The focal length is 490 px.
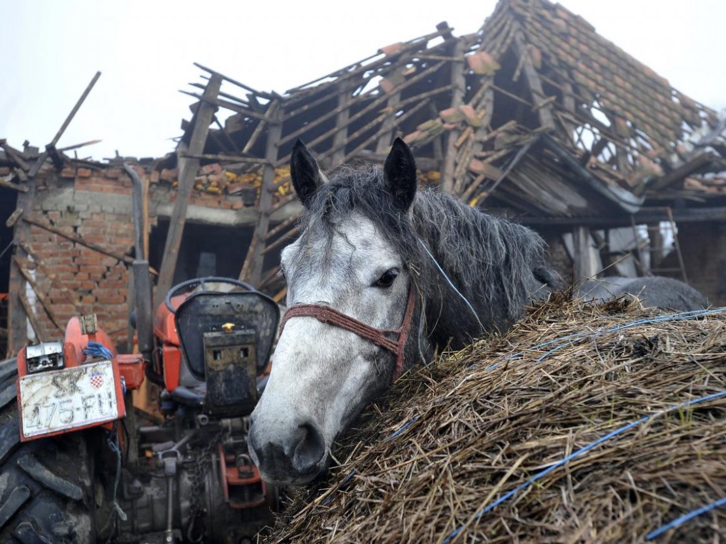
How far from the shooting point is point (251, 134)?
26.6 feet

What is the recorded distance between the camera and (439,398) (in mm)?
1590

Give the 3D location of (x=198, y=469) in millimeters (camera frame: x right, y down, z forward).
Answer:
(-1003, 1205, 2989)

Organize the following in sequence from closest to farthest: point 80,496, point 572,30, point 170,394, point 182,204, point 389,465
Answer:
point 389,465 < point 80,496 < point 170,394 < point 182,204 < point 572,30

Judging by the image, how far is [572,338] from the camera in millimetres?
1712

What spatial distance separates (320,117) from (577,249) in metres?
4.71

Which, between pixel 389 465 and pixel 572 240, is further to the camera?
pixel 572 240

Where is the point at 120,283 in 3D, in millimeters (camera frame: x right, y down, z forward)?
(-3393, 155, 6815)

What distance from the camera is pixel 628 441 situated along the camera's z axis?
1061 mm

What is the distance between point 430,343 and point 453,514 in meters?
1.29

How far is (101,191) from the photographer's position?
687cm

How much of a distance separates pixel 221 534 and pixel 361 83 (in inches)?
268

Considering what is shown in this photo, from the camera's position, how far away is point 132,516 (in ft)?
8.98

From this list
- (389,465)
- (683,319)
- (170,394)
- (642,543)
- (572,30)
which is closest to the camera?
(642,543)

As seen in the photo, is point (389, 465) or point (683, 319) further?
point (683, 319)

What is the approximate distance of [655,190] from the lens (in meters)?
8.18

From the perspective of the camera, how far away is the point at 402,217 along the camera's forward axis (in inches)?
87.8

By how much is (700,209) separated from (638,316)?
27.2 ft

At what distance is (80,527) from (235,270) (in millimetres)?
6672

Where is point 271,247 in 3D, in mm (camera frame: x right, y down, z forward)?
(-1265, -333, 6772)

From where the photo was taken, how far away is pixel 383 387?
2.04 meters

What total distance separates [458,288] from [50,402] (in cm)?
199

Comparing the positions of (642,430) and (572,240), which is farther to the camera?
(572,240)
